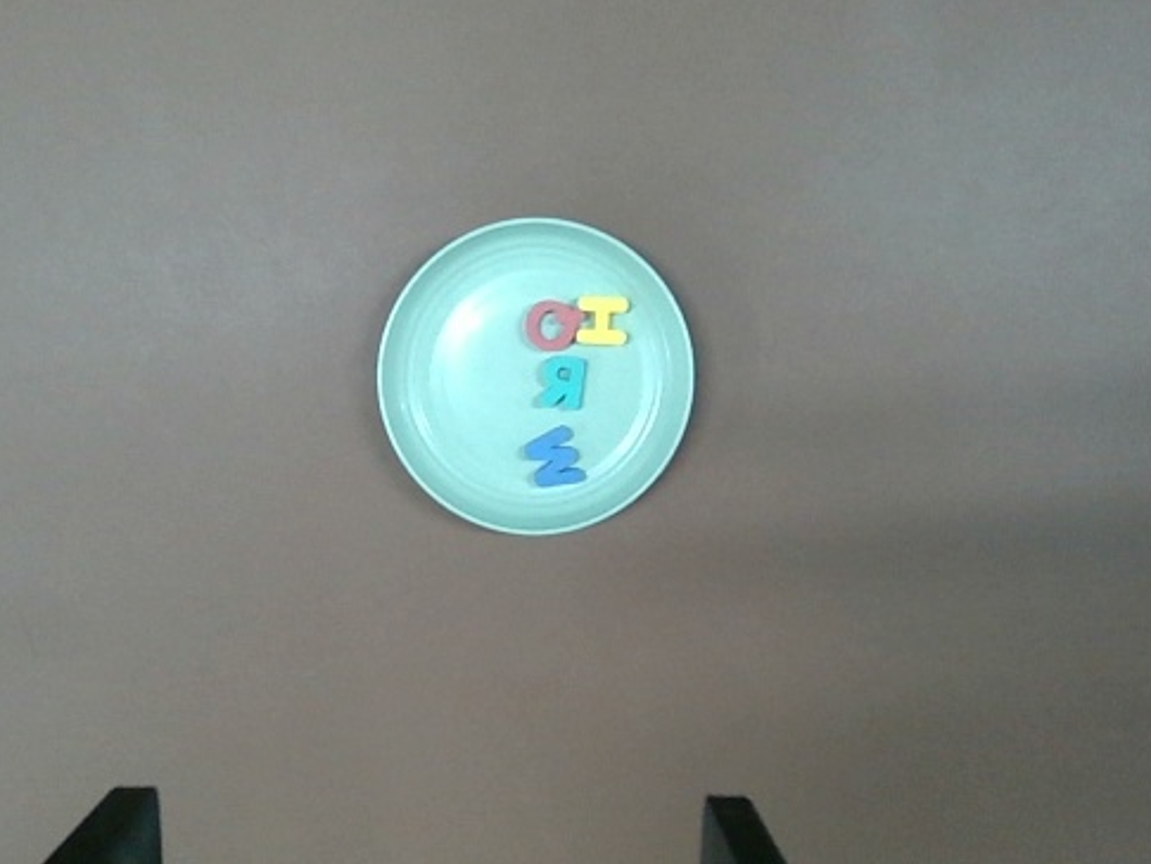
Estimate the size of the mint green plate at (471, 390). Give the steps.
Actual size ≈ 19.8 cm
Opposite edges: (536, 219), (536, 532)
Size in pixels = 532 - 219 = 313 px
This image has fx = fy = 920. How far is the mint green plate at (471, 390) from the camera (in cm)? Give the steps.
Distance = focal length × actual size / size in pixels = 920 × 19.8 / 313 = 58.2 cm
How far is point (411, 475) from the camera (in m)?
0.619
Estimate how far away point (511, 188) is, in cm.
58.4
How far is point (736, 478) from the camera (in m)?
0.613
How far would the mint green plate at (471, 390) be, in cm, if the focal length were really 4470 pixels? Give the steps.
Distance = focal length × actual size / size in pixels = 4470 × 19.8 / 313 = 282.8 cm
